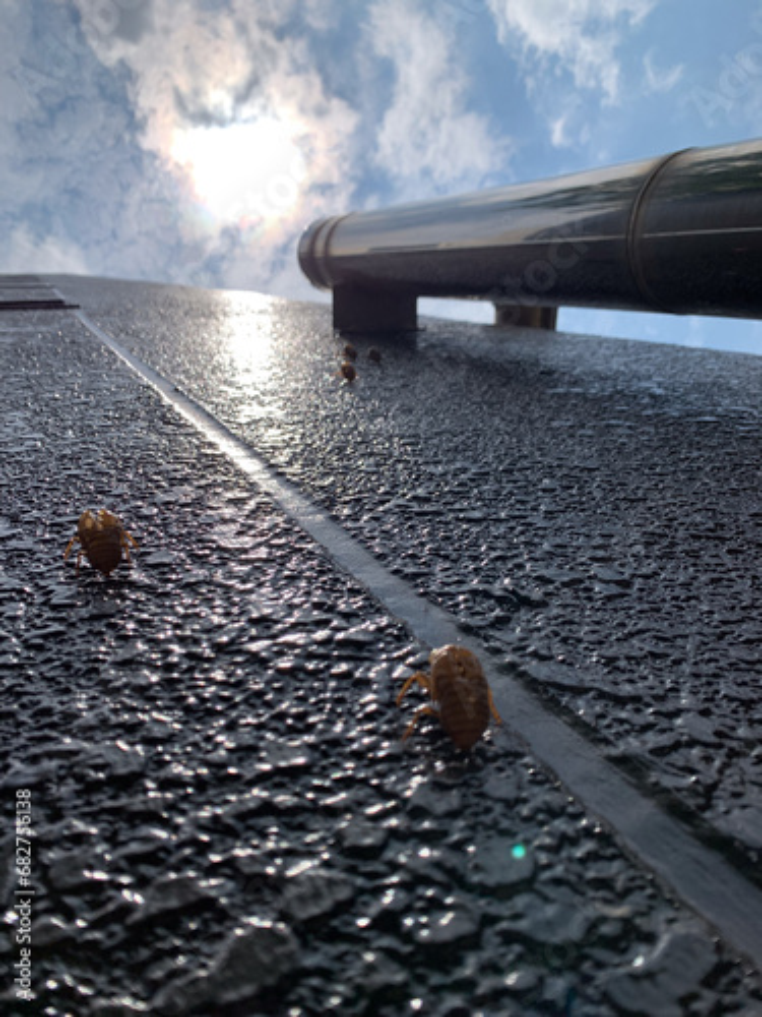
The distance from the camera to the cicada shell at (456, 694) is 262 millimeters.
